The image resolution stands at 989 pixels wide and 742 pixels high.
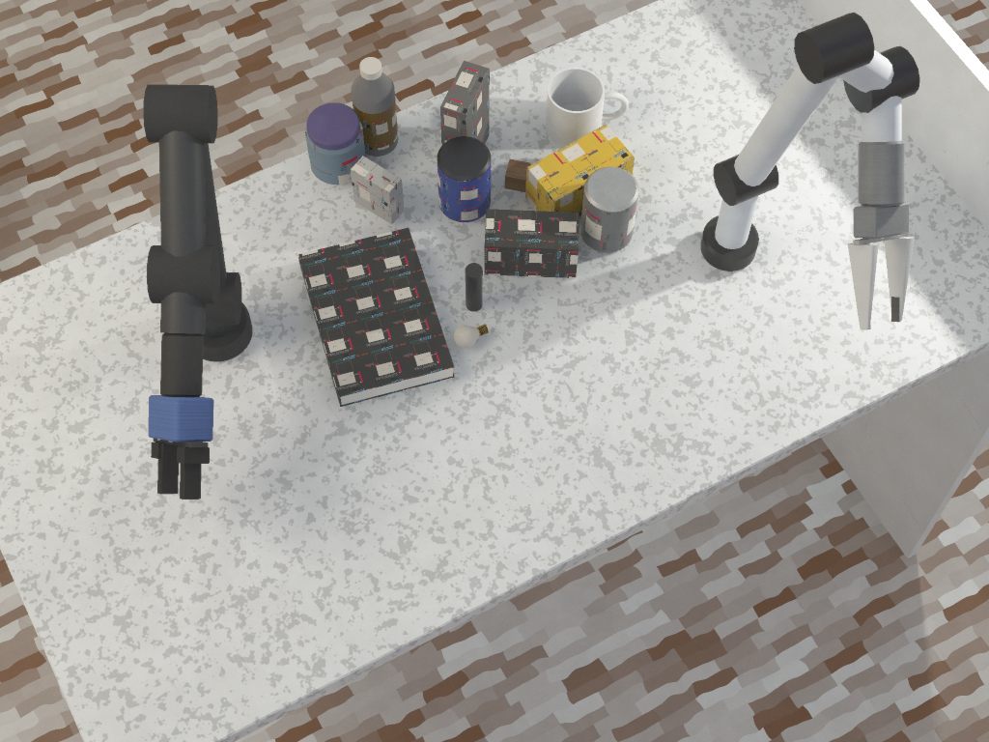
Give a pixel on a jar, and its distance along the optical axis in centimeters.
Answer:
(334,142), 223.4 centimeters

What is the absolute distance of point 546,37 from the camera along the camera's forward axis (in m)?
3.59

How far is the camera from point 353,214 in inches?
90.32

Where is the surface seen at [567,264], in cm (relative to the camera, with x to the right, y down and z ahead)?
(10.0, -14.6, 221.4)

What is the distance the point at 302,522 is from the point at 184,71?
5.739 feet

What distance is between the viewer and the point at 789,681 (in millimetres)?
2892

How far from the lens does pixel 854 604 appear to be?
9.719 feet

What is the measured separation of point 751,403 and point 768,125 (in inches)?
15.76

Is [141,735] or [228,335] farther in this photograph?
[228,335]

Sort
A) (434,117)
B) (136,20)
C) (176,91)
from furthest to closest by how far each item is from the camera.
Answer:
(136,20), (434,117), (176,91)

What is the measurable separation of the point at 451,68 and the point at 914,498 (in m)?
1.40

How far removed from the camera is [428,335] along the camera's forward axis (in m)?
2.17

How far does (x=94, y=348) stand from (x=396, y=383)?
0.42 metres

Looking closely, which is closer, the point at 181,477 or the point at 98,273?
the point at 181,477

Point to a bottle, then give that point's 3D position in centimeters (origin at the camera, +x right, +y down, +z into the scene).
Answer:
[376, 107], at (-16.4, -36.5, 224.3)

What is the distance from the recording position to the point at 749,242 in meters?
2.23

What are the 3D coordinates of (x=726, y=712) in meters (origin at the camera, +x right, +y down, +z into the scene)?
(0.411, 0.604, 2.864)

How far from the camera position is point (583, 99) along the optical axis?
2370 millimetres

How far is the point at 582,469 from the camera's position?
2107 millimetres
